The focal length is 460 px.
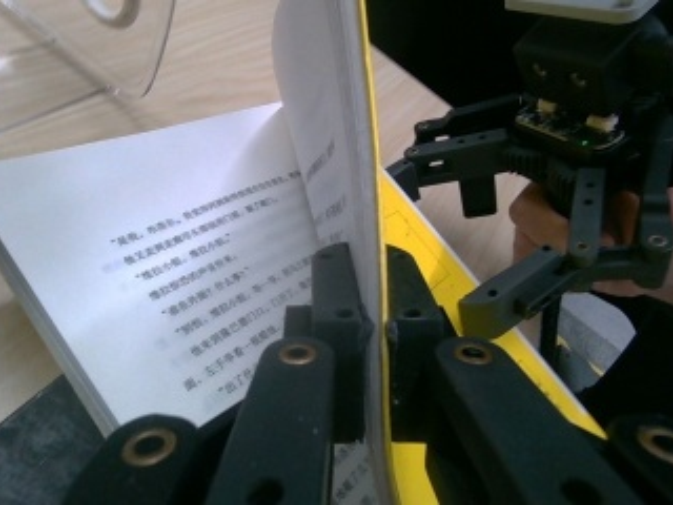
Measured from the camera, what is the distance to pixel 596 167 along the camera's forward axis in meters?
0.192

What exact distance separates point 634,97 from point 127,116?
23.8 cm

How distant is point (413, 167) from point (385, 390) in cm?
16.3

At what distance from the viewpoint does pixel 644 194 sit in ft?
0.574

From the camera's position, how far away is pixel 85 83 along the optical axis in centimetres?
23.6

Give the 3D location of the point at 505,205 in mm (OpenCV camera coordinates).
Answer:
(141, -40, 388)

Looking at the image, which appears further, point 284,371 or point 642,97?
point 642,97

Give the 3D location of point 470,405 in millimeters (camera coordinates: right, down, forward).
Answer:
(17, 20, 59)

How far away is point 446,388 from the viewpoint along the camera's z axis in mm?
66

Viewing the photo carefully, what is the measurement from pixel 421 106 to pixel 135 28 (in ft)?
0.833

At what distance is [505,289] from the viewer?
0.158 m

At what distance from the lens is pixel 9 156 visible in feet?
0.619

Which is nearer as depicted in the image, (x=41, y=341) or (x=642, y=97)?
(x=41, y=341)

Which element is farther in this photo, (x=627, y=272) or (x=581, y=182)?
(x=581, y=182)

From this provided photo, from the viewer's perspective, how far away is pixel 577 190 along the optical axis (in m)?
0.185

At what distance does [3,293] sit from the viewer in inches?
6.12

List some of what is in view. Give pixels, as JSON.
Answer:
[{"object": "printed white pages", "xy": [175, 274]}]
